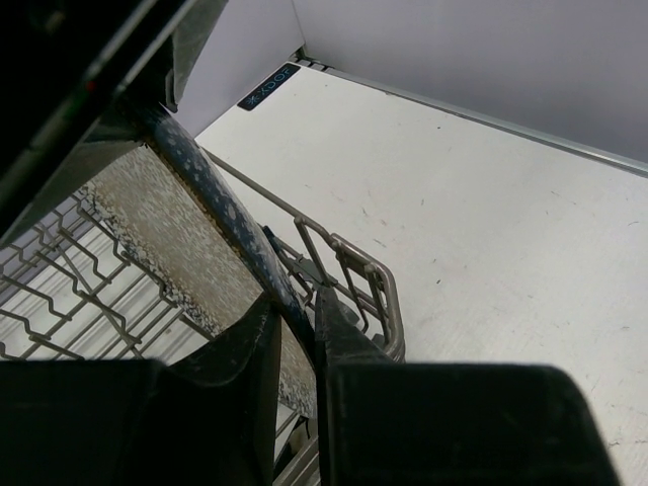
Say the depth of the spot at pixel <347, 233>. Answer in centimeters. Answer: approx. 39.8 cm
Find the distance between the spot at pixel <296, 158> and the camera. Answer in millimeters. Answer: approx. 473 mm
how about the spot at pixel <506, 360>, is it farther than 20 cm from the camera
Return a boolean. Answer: true
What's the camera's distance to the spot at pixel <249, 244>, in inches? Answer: approx. 4.3 in
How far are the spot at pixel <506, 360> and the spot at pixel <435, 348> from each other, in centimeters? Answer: approx. 5.3 cm
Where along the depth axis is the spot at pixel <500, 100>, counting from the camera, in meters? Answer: approx. 0.460 m
